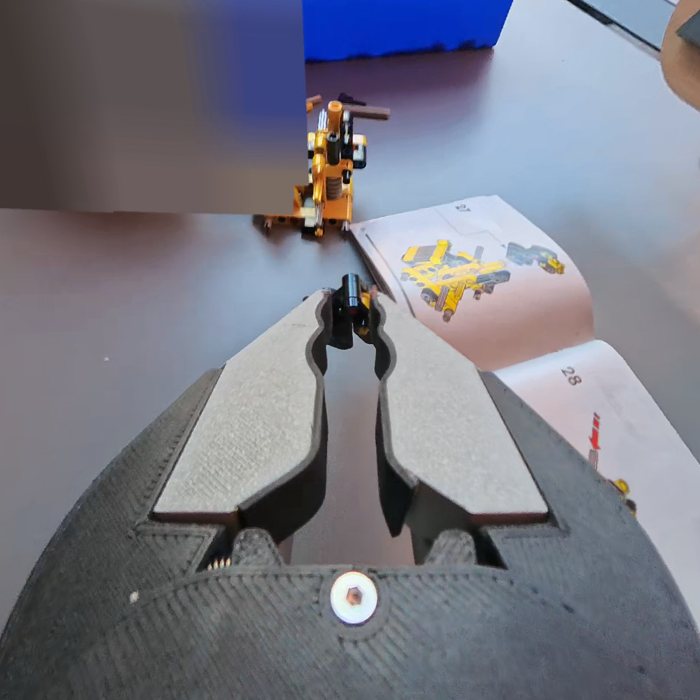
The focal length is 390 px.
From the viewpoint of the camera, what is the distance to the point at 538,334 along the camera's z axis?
7.73 inches

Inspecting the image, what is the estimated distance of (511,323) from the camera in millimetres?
193

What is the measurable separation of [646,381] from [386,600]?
20.4 centimetres

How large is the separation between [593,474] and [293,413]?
59mm

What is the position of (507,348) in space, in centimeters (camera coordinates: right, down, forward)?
(7.9, -0.1, 19.4)

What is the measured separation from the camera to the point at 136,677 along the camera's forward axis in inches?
1.77

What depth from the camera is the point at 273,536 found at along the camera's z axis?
0.072 meters

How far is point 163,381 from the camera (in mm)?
191

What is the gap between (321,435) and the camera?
0.260 feet

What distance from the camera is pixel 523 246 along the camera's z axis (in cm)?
21.1

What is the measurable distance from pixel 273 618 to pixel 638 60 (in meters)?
0.518

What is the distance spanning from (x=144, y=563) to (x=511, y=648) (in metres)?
0.051

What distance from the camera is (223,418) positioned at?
8.2 centimetres

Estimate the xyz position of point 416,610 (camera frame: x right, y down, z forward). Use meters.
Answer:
(0.008, 0.032, 0.050)

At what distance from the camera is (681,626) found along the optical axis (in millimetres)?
52

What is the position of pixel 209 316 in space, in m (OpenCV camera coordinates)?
(-0.076, -0.019, 0.210)

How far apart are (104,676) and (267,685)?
18 millimetres

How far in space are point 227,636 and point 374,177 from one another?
27.0cm
